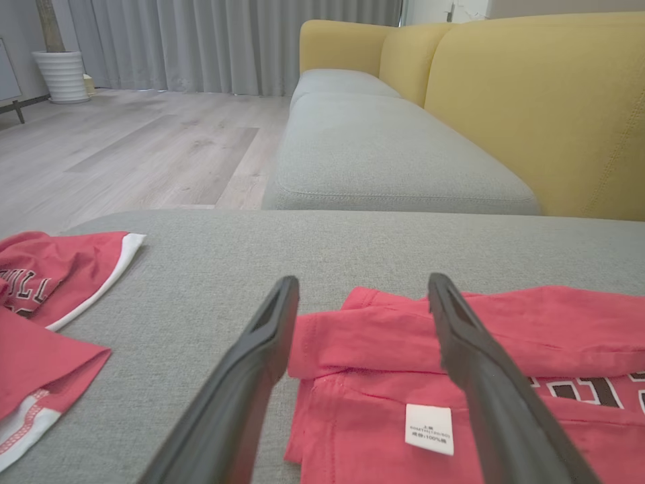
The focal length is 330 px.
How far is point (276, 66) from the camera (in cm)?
328.6
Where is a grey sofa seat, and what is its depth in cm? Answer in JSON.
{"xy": [171, 314], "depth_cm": 26.0}
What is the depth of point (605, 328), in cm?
24.2
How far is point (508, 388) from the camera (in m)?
0.065
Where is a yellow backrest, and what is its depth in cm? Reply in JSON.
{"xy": [611, 101], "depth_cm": 56.5}
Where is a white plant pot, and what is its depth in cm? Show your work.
Position in the image: (61, 66)
Edges: (44, 79), (82, 72)
Size in pixels = √((82 − 44)² + (79 − 72)²) = 39 px
Actual size ≈ 27.6 cm
Depth = focal length × actual size ÷ size in pixels = 330 × 27.6 ÷ 39 = 233.5 cm
